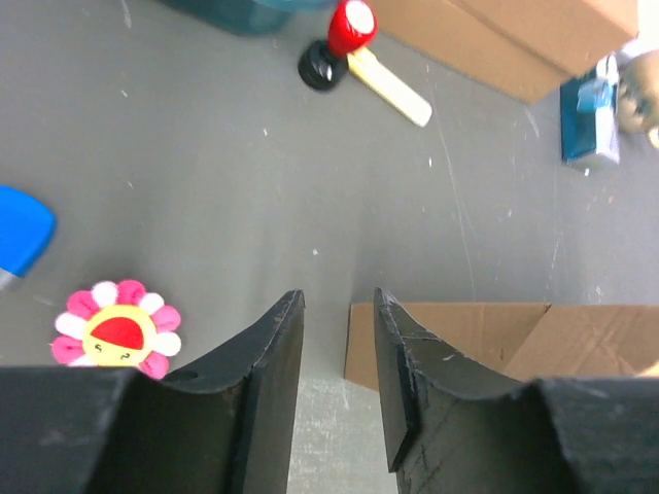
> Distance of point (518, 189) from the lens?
0.451 m.
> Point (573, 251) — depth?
0.473 m.
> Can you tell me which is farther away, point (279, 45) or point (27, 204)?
Point (279, 45).
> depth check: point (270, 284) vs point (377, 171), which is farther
Point (377, 171).
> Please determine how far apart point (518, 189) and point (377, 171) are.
0.186 m.
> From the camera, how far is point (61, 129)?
0.266 m.
